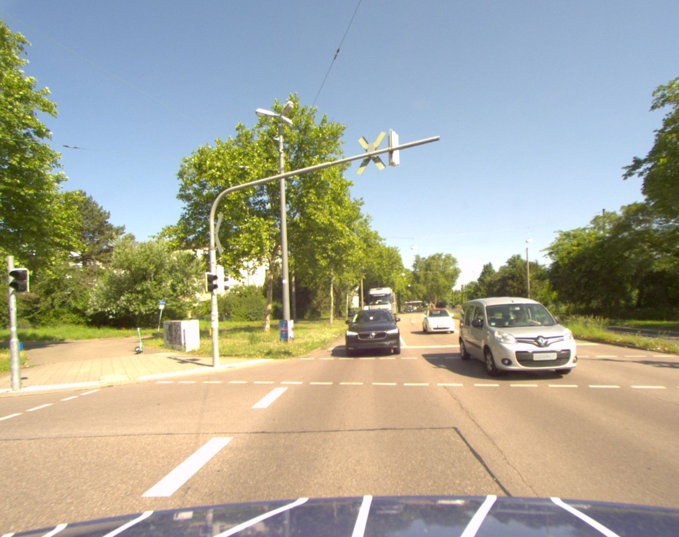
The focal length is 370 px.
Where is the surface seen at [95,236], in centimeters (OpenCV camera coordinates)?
(-2858, -338, 4679)

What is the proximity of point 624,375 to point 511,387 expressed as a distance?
2.87 m

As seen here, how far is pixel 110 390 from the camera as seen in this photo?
30.4 feet

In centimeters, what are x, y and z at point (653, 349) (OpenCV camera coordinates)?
(953, 243, 1015)

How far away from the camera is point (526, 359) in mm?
7532

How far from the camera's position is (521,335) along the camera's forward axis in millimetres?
7864

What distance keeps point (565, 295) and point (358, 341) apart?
109 feet

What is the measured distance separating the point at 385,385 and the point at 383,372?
5.29 ft

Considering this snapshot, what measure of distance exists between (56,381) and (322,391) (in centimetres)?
887

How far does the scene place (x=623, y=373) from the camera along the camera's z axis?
783 centimetres

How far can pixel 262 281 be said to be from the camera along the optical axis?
62086 millimetres

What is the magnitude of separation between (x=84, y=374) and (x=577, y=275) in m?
34.5

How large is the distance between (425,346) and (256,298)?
3908cm

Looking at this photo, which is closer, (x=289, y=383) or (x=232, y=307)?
(x=289, y=383)

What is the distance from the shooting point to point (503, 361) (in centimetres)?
757

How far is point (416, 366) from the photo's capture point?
10563mm

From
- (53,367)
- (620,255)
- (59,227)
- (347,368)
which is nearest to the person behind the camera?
(347,368)

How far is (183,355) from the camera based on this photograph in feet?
53.5

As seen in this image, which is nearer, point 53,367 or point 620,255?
point 53,367

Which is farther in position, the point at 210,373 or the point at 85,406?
the point at 210,373

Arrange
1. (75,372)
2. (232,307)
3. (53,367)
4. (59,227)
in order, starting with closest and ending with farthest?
(75,372) < (53,367) < (59,227) < (232,307)

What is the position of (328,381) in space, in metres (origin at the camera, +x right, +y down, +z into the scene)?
(-0.25, 2.84, 8.96)

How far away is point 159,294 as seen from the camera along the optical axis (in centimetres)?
3401
